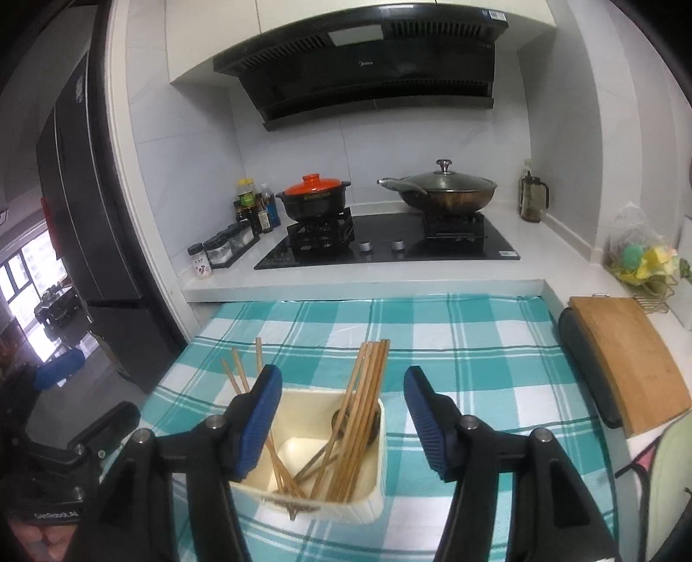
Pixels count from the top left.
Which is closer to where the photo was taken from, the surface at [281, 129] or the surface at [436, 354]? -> The surface at [436, 354].
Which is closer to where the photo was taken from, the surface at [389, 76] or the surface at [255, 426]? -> The surface at [255, 426].
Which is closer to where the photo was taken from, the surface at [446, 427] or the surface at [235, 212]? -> The surface at [446, 427].
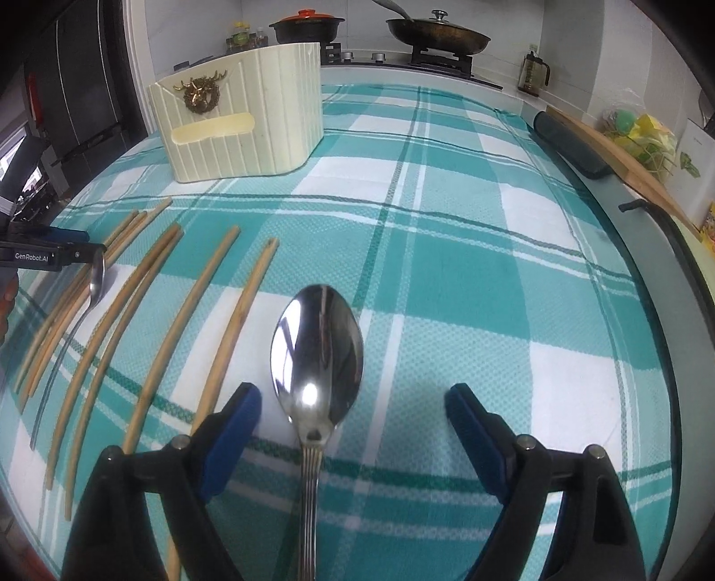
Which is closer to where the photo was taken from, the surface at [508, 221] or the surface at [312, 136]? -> The surface at [508, 221].
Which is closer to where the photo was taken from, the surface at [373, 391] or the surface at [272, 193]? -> The surface at [373, 391].
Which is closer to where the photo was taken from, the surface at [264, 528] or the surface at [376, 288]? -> The surface at [264, 528].
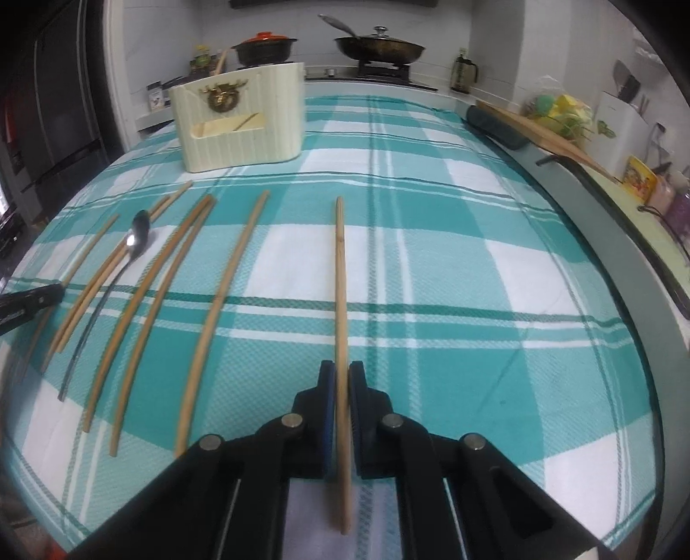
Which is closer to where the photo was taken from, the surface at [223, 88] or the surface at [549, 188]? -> The surface at [223, 88].
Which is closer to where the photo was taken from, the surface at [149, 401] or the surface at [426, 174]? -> The surface at [149, 401].
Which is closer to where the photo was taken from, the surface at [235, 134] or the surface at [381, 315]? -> The surface at [381, 315].
